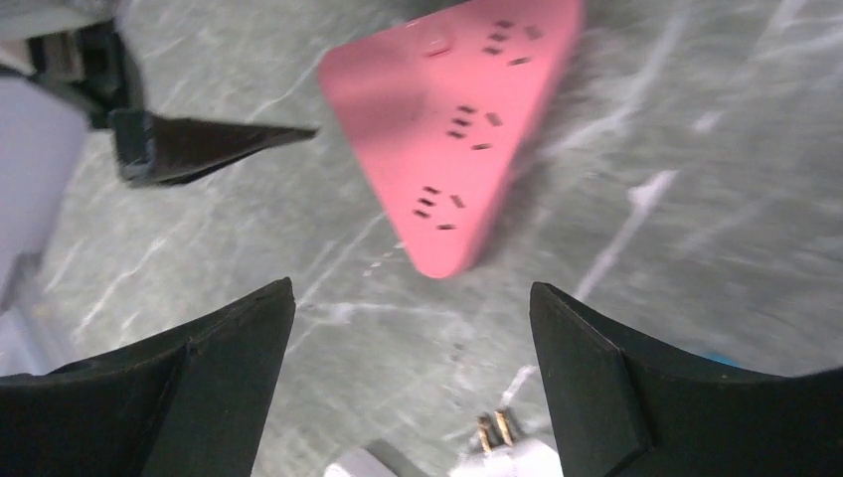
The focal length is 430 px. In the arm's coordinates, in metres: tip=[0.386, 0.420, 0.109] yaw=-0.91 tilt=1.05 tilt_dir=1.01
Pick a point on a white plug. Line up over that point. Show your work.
White plug: pixel (527, 452)
Spot straight below the gripper: (510, 284)
Error right in the picture ≈ 0.011 m
Error up in the picture ≈ -0.080 m
Picture right, in the arm's axes = (cos(yaw), sin(yaw)) = (cos(-0.91), sin(-0.91)) = (0.614, -0.790)
Picture up, in the arm's axes = (-sin(yaw), cos(yaw)) = (0.790, 0.614)
Move = error right × picture right + error up × picture up = 0.011 × (0.614, -0.790) + (-0.080) × (0.790, 0.614) = (-0.056, -0.058) m
Goal = tip + move = (0.386, 0.420) + (-0.056, -0.058) = (0.330, 0.362) m
Length of the move = √((-0.056)² + (-0.058)²) = 0.081 m
Already lined up (within 0.02 m)? 0.081 ≥ 0.02, so no
